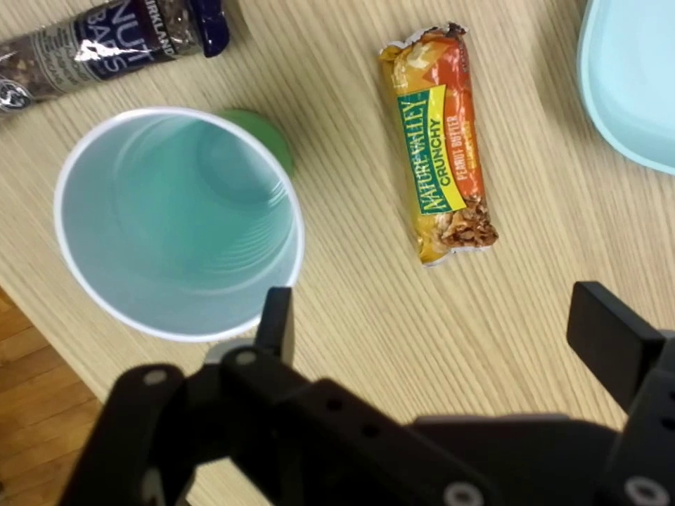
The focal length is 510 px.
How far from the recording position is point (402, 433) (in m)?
0.081

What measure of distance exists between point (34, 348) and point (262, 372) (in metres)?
1.340

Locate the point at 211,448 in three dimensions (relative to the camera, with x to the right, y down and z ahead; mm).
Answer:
(-28, 43, 113)

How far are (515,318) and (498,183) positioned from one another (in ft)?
0.303

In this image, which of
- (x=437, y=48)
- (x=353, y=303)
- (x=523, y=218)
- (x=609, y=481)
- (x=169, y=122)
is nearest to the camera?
(x=609, y=481)

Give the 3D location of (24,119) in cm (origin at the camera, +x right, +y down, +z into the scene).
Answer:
(-17.8, -7.6, 29.0)

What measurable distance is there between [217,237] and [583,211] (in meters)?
0.213

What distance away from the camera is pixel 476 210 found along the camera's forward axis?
10.99 inches

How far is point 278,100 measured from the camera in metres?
0.283

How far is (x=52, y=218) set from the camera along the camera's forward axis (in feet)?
1.030

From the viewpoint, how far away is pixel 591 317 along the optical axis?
145mm

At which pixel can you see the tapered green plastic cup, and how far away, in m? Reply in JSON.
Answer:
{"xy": [178, 224], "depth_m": 0.253}

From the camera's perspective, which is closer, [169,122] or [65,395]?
[169,122]

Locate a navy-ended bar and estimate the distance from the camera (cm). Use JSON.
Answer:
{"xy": [76, 56], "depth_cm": 25.5}

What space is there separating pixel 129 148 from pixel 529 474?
0.175 meters

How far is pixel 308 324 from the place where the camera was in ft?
1.113

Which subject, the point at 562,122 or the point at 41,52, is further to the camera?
the point at 562,122

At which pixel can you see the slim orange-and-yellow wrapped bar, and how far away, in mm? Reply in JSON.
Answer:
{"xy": [443, 147], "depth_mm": 265}

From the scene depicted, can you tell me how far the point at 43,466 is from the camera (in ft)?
4.515

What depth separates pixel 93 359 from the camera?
35.4 centimetres
